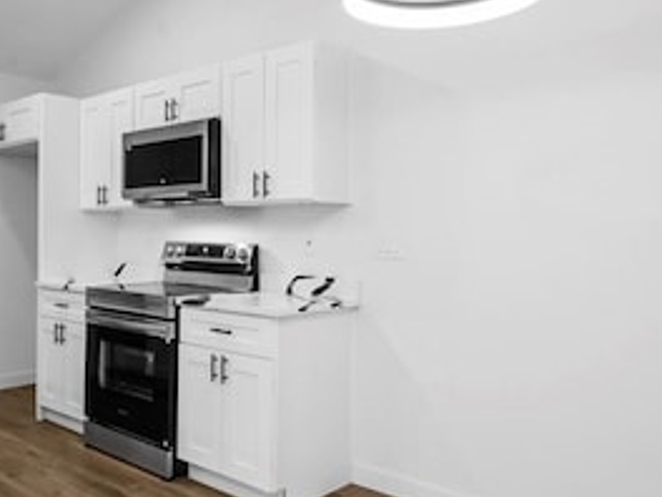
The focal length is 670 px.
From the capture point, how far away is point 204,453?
3346 millimetres

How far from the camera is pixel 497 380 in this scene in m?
3.17

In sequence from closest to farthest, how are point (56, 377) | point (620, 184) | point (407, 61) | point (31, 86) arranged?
point (620, 184) → point (407, 61) → point (56, 377) → point (31, 86)

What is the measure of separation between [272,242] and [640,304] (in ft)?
6.29

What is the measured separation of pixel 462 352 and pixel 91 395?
2.14 metres

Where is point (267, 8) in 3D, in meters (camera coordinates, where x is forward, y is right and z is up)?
(3.94, -0.40, 1.42)

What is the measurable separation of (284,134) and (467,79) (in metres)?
0.92

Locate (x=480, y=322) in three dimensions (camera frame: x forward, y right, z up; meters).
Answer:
(3.21, 0.65, -0.33)

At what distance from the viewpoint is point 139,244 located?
15.3ft

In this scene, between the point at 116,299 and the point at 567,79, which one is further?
the point at 116,299

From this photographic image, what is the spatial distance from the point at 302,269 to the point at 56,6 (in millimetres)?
2691

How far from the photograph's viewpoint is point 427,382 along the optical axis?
3365 millimetres

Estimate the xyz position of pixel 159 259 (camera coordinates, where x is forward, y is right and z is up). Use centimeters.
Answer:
(452, -120, -7)

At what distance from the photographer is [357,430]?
359 cm

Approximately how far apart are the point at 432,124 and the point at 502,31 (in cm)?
51

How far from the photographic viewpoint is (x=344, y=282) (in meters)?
3.63

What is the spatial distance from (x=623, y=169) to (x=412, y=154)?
37.1 inches

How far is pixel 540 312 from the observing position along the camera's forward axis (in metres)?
3.06

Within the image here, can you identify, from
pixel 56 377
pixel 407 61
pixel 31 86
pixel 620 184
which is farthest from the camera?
pixel 31 86

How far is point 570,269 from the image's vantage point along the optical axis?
9.81ft

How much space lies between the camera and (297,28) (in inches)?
150

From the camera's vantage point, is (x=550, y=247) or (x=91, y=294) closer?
(x=550, y=247)

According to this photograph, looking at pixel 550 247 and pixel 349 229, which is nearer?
pixel 550 247
